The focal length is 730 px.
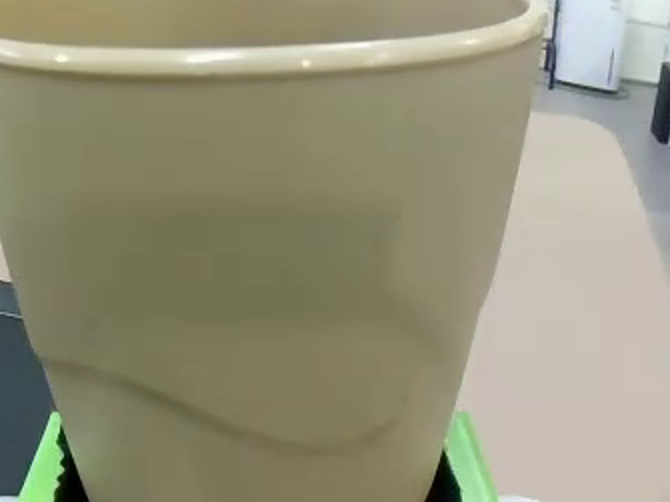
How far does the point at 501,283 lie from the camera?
42.6 cm

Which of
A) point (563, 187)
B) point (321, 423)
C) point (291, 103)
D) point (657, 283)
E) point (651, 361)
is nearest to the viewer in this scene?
point (291, 103)

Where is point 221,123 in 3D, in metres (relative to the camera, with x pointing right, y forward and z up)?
(-0.010, 0.061, 0.011)

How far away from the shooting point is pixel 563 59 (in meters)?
3.580

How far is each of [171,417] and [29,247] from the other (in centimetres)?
2.6

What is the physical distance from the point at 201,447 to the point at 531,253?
39.9 cm

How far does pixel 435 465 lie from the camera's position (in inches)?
4.49

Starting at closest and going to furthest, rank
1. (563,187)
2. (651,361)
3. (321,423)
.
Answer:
1. (321,423)
2. (651,361)
3. (563,187)

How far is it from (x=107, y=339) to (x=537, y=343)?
332mm

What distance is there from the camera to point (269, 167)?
64 mm

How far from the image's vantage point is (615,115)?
3349 mm

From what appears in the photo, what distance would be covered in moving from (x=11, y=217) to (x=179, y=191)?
0.077ft

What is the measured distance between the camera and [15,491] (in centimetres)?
26.6

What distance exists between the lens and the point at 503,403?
0.337 meters

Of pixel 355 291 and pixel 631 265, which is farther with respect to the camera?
pixel 631 265

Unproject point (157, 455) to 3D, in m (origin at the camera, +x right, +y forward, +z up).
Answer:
(-0.022, 0.088, -0.026)

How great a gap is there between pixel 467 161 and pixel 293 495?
49 mm

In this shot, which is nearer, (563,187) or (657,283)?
(657,283)

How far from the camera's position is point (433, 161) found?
0.232 feet

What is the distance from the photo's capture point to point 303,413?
8.4 centimetres

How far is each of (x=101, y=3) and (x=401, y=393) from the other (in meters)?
0.078

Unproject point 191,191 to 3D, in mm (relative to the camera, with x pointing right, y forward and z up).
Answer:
(-13, 65, 5)

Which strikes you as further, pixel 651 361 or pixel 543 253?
pixel 543 253
